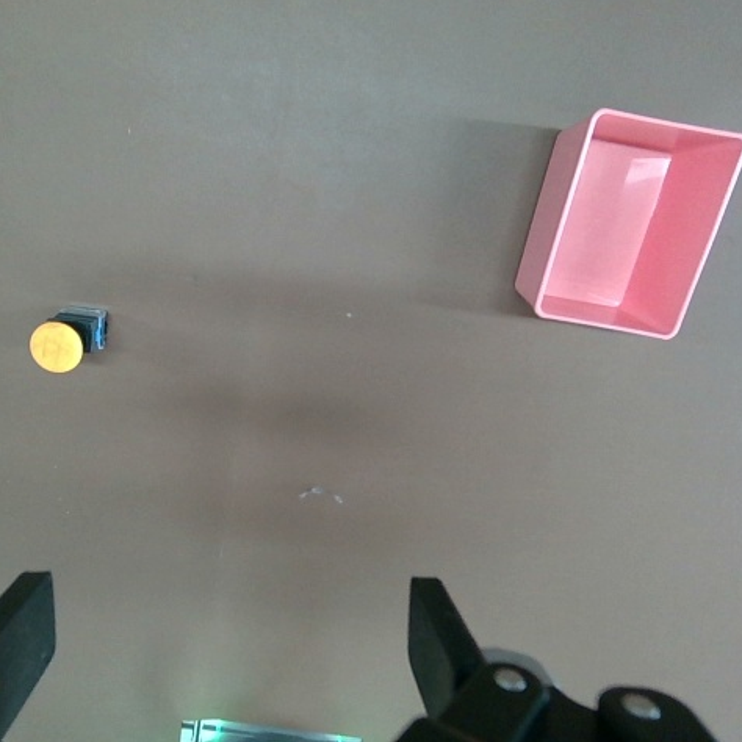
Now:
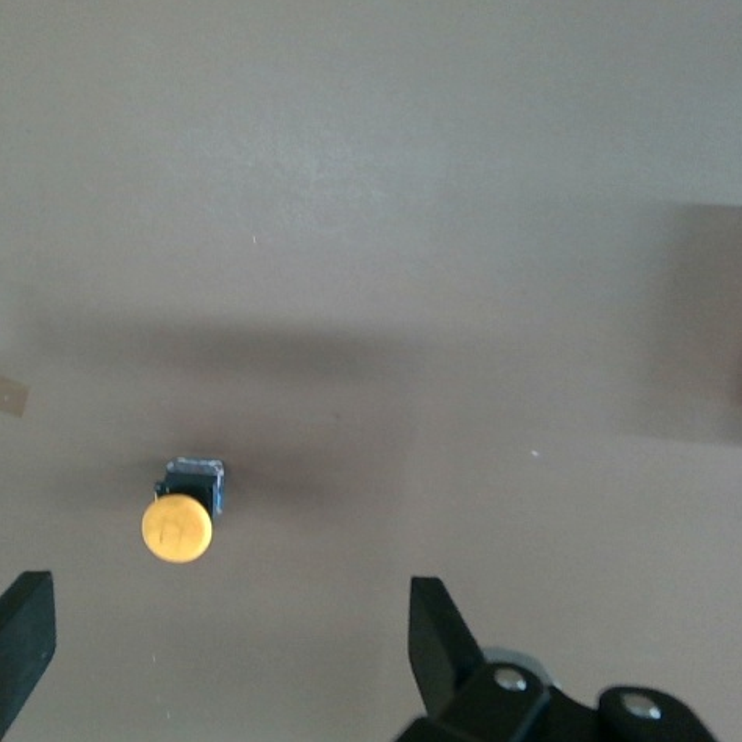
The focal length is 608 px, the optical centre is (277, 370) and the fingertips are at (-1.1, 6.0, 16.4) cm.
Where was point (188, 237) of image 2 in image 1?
[77, 126]
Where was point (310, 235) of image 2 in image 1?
[173, 129]
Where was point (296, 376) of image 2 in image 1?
[163, 244]
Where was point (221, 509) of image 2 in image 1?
[101, 344]
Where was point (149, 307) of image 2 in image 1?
[47, 183]
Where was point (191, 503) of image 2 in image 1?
[67, 328]
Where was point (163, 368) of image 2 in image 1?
[59, 233]
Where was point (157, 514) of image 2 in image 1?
[41, 334]
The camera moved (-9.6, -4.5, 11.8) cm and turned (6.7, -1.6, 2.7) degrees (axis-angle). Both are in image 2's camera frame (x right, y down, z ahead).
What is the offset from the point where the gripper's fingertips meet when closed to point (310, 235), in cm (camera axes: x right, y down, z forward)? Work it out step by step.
Same point in image 1: (173, 129)
Lens distortion: small
Without the rotation = (173, 129) rotated by (-6.7, 1.6, -2.7) degrees = (185, 213)
Disparity in x = 185 − 310 = -125 px
Pixels from centre = 185 − 277 = -92 px
Depth = (focal length × move right − pixels from centre × move ahead) / disparity = (608 × (-9.6) − (-92) × 11.8) / (-125) = (-5836.8 − (-1085.6)) / (-125) = -4751.2 / (-125) = 38.0 cm
Right of the camera = (x − centre x) × depth / focal length = (310 − 277) × 38.0 / 608 = 2.1 cm
Down from the camera = (y − centre y) × depth / focal length = (235 − 370) × 38.0 / 608 = -8.4 cm
Offset = (right, down, depth) − fingertips = (2.1, -8.4, 38.0) − (-1.1, 6.0, 16.4) = (3.2, -14.4, 21.6) cm
Between the fingers? no
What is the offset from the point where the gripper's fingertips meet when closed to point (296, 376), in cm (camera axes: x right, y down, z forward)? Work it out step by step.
Same point in image 1: (163, 244)
Lens distortion: small
Without the rotation = (163, 244) rotated by (-6.7, 1.6, -2.7) degrees = (178, 322)
Disparity in x = 178 − 296 = -118 px
Pixels from centre = 178 − 277 = -99 px
Depth = (focal length × move right − pixels from centre × move ahead) / disparity = (608 × (-9.6) − (-99) × 11.8) / (-118) = (-5836.8 − (-1168.2)) / (-118) = -4668.6 / (-118) = 39.6 cm
Right of the camera = (x − centre x) × depth / focal length = (296 − 277) × 39.6 / 608 = 1.2 cm
Down from the camera = (y − centre y) × depth / focal length = (376 − 370) × 39.6 / 608 = 0.4 cm
Offset = (right, down, depth) − fingertips = (1.2, 0.4, 39.6) − (-1.1, 6.0, 16.4) = (2.3, -5.6, 23.2) cm
Between the fingers? no
